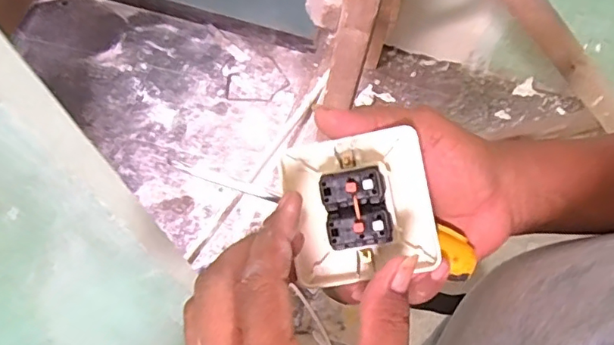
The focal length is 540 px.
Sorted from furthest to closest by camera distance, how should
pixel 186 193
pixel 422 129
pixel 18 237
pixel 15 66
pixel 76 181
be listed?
pixel 186 193, pixel 76 181, pixel 18 237, pixel 15 66, pixel 422 129

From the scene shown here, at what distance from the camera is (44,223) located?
0.45m

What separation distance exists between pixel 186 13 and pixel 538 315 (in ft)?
5.94

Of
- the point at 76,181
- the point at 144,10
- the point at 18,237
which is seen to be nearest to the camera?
the point at 18,237

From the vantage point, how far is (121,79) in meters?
1.81

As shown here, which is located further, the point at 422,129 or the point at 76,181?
the point at 76,181

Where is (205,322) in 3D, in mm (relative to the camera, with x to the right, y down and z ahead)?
(-46, 69, 246)

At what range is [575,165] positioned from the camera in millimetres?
341

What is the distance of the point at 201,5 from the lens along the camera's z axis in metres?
1.78

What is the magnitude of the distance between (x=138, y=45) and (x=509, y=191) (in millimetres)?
1742

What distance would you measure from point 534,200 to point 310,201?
5.72 inches

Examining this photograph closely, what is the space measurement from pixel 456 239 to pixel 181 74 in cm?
161.7

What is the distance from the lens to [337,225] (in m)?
0.28

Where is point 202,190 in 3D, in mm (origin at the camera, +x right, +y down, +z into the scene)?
(-317, 54, 1642)

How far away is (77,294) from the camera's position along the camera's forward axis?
0.53m

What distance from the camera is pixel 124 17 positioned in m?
1.91

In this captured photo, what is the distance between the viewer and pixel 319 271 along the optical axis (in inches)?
12.09

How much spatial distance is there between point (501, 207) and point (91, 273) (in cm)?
40.1

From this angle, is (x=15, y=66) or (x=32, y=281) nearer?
(x=15, y=66)

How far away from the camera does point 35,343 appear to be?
48.3 cm

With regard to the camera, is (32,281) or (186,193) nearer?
(32,281)

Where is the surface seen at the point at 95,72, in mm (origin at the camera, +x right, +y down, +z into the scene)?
(-707, -335, 1815)

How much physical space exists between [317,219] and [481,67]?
1.43 m
